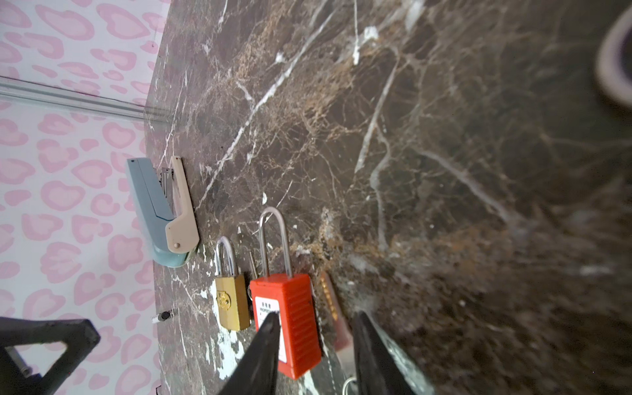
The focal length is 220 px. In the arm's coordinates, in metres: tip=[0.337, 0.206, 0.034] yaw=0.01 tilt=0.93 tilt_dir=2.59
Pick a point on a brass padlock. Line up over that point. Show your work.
Brass padlock: pixel (231, 299)
Where the gripper would land: (348, 305)
Gap right in the image ~ -0.106 m
Gap up in the image ~ -0.029 m (as if seen from straight overhead; perspective puts the point's pixel above the landing spot)
Image right, in the arm's axes = (cos(yaw), sin(yaw)) = (cos(0.01), sin(0.01)) = (1.000, 0.010)
Image up, in the arm's axes = (-sin(yaw), cos(yaw)) = (-0.010, 1.000)
Move = gap right * image right + gap up * image up = -0.106 * (1.000, 0.010) + (-0.029) * (-0.010, 1.000) = (-0.106, -0.030) m
Target = tip + move = (0.337, 0.206) + (-0.106, -0.030) = (0.231, 0.176) m
Distance to move = sqrt((-0.106)**2 + (-0.030)**2) = 0.110 m
Lined up already (within 0.02 m)? 0.110 >= 0.02, so no
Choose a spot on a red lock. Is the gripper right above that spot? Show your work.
Red lock: pixel (281, 292)
Where the gripper would land: (348, 305)
Gap right in the image ~ -0.028 m
Gap up in the image ~ 0.003 m
Image right, in the arm's axes = (cos(yaw), sin(yaw)) = (cos(0.01), sin(0.01)) = (1.000, 0.010)
Image up, in the arm's axes = (-sin(yaw), cos(yaw)) = (-0.010, 1.000)
Move = gap right * image right + gap up * image up = -0.028 * (1.000, 0.010) + 0.003 * (-0.010, 1.000) = (-0.028, 0.003) m
Target = tip + move = (0.337, 0.206) + (-0.028, 0.003) = (0.309, 0.209) m
Distance to move = sqrt((-0.028)**2 + 0.003**2) = 0.028 m
Lined up (within 0.02 m)? 0.028 >= 0.02, so no
